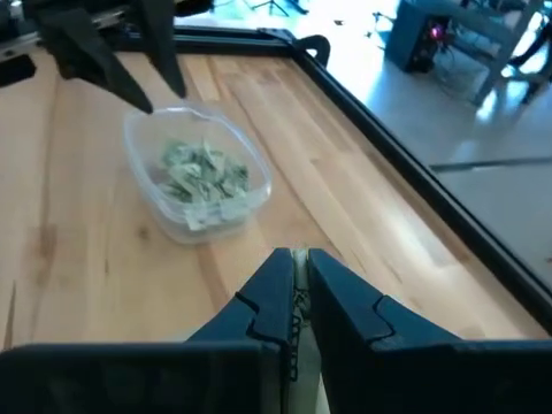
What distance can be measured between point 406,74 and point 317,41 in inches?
119.98

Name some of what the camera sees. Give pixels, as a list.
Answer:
- wider clear bin [148, 185]
- pale packet [298, 301]

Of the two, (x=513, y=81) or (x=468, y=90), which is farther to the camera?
(x=513, y=81)

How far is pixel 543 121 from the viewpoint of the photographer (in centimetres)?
302.2

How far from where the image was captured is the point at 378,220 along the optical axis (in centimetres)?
35.1

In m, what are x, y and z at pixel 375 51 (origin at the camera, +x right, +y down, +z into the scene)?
(0.983, -1.543, 3.701)

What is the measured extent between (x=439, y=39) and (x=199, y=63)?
3.376 m

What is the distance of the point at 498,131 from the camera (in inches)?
107.79

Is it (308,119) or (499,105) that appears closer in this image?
(308,119)

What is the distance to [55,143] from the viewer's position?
352 millimetres

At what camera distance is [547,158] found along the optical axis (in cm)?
254.5

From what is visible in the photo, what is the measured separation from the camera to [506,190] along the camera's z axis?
6.972ft

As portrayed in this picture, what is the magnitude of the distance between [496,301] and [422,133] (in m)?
2.387

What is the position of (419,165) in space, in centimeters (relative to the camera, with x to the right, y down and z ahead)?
(15.6, -4.6, 40.9)

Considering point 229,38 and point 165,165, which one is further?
point 229,38

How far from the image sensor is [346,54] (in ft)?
11.372

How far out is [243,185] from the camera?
317mm

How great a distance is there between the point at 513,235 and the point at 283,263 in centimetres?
206.1
